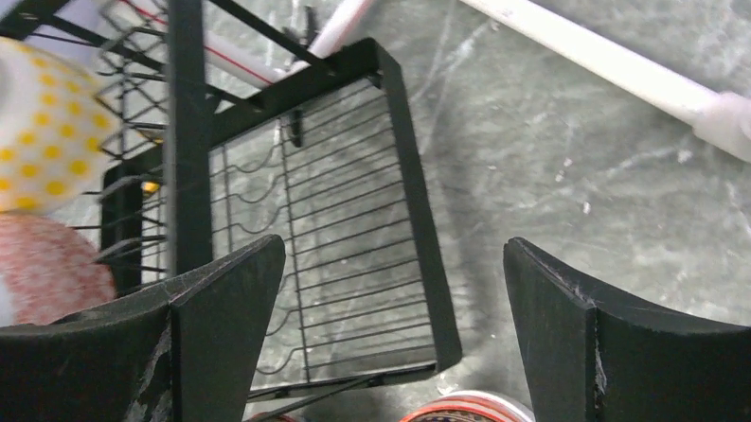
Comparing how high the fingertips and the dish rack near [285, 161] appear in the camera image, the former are lower.
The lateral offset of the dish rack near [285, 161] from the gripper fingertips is 13.6 centimeters left.
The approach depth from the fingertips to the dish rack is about 24.8 centimeters.
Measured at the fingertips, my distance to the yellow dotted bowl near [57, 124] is 21.2 centimeters.
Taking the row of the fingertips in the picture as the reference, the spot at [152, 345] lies below it.
